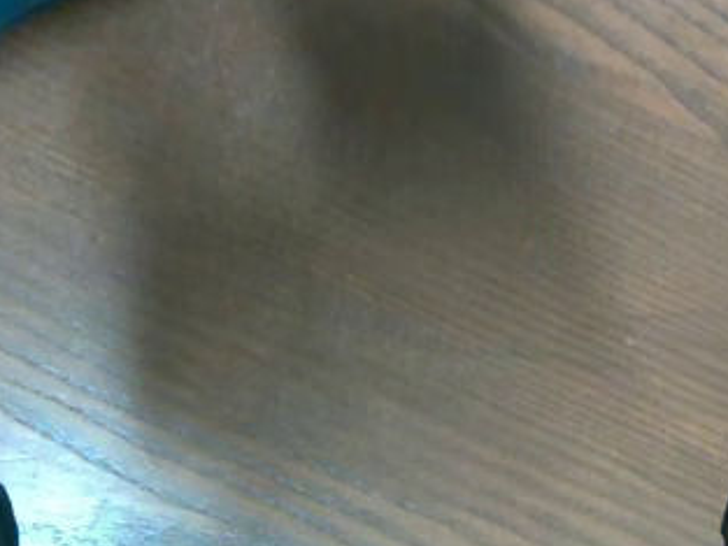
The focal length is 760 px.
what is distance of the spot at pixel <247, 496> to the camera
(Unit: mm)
The camera is 222 millimetres from the spot at pixel <247, 496>.
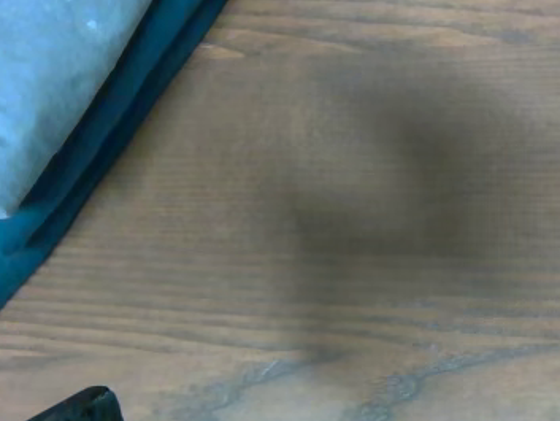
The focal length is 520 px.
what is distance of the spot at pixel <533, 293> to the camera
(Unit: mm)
The camera is 248 millimetres from the spot at pixel <533, 293>.
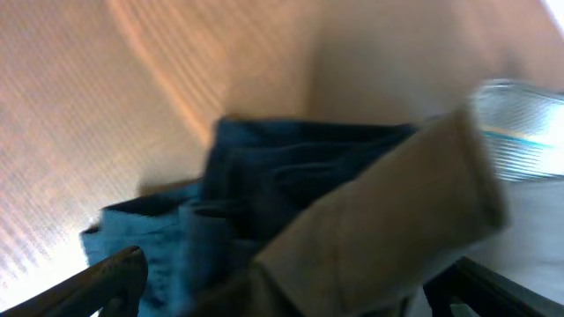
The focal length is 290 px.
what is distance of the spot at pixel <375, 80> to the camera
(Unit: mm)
The camera is 229 millimetres from the spot at pixel <375, 80>.
